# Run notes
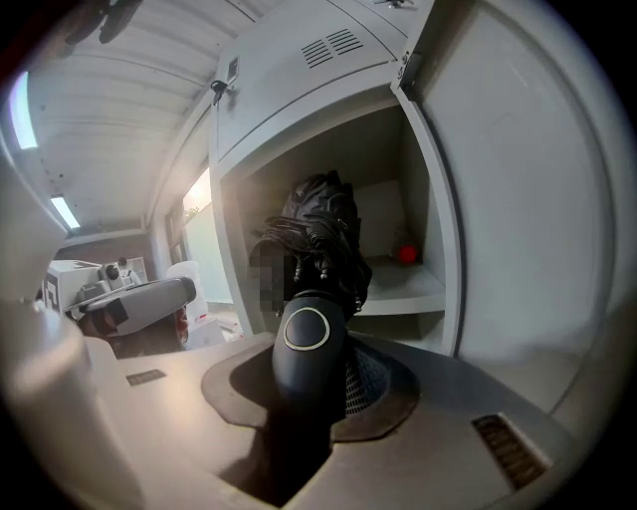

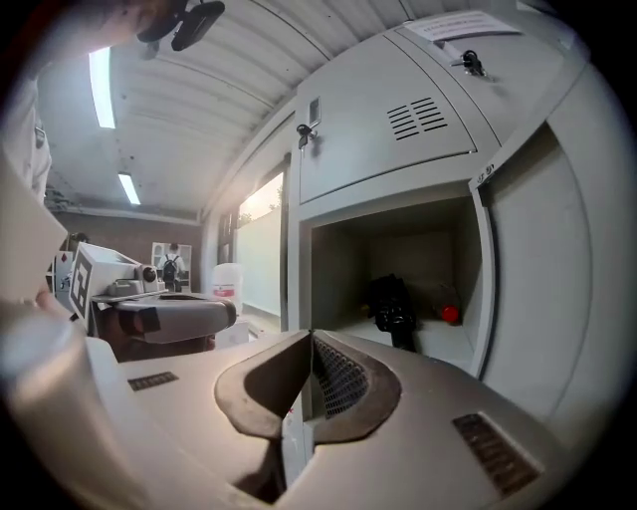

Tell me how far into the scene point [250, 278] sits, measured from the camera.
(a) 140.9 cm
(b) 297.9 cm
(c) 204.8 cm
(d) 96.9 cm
c

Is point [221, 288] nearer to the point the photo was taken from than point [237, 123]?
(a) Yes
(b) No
a

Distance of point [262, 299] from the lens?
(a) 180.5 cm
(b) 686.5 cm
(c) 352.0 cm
a

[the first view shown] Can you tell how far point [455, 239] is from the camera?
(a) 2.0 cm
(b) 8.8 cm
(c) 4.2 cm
b

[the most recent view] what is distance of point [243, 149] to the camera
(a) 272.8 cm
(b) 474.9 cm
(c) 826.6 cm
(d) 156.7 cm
d

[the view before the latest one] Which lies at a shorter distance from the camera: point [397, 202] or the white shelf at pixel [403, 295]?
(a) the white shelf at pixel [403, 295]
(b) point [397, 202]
a

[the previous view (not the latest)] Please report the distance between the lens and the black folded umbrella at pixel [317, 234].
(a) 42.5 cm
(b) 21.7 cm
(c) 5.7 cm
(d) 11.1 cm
d

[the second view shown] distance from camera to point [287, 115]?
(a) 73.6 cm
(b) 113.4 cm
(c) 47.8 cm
b

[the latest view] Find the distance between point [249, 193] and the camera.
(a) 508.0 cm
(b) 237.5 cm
b

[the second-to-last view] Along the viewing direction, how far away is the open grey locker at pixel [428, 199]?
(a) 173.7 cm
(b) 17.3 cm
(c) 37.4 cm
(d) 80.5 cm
b

